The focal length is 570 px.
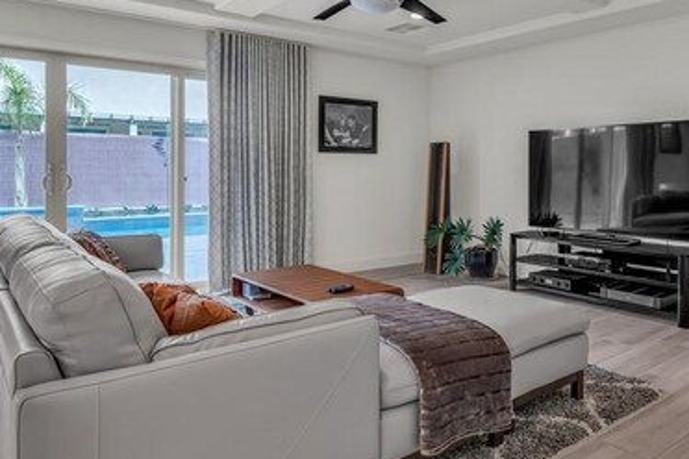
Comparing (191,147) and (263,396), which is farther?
(191,147)

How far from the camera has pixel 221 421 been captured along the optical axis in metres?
1.65

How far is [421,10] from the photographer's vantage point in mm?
3177

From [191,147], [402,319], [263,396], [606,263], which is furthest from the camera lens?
[191,147]

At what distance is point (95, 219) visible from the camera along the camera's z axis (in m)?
4.98

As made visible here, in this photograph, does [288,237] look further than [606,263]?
Yes

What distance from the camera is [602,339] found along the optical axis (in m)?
3.57

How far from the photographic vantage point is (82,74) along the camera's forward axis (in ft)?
15.8

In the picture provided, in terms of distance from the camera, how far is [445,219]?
598cm

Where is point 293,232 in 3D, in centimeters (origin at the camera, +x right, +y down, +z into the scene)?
(-46, 1, 561)

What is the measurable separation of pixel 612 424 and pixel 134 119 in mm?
4337

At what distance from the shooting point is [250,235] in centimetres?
536

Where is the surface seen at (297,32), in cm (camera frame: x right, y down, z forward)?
(-41, -178, 507)

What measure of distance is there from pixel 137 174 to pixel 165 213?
1.35 ft

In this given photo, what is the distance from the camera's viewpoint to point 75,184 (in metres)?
4.85

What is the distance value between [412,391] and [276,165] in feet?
12.1

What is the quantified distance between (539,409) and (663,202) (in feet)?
7.46

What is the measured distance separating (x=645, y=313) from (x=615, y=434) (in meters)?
2.09

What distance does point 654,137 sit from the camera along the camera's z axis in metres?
3.97

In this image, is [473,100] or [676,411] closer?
[676,411]

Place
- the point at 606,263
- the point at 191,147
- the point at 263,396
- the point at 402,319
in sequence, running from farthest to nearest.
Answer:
the point at 191,147 > the point at 606,263 > the point at 402,319 > the point at 263,396

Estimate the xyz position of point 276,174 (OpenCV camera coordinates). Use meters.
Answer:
(-0.61, -0.53, 5.44)

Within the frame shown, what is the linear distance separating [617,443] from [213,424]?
5.37ft
